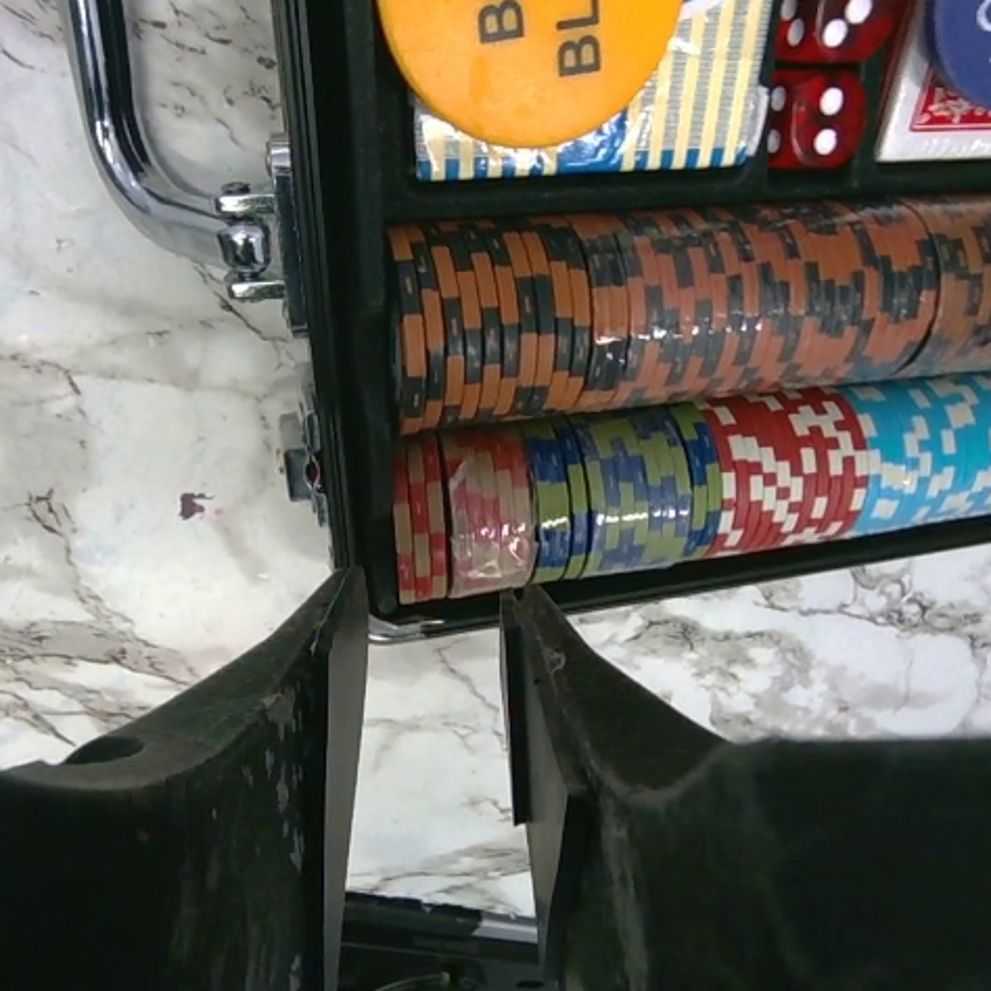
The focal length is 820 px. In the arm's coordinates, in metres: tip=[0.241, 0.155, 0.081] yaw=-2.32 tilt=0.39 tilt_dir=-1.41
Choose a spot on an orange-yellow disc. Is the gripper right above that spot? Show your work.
Orange-yellow disc: at (523, 65)
Where the gripper would land: (417, 533)
Gap right in the image ≈ 0.021 m
Gap up in the image ≈ 0.084 m
Image right, in the arm's axes = (cos(yaw), sin(yaw)) = (cos(-2.32), sin(-2.32)) = (-0.681, -0.732)
Image up, in the arm's axes = (-sin(yaw), cos(yaw)) = (0.732, -0.681)
Move = gap right · image right + gap up · image up = 0.021 · (-0.681, -0.732) + 0.084 · (0.732, -0.681) = (0.047, -0.073) m
New position = tip + move = (0.241, 0.155) + (0.047, -0.073) = (0.288, 0.082) m
Distance to move = √(0.047² + (-0.073)²) = 0.087 m
Lined up (within 0.02 m)? 0.087 ≥ 0.02, so no
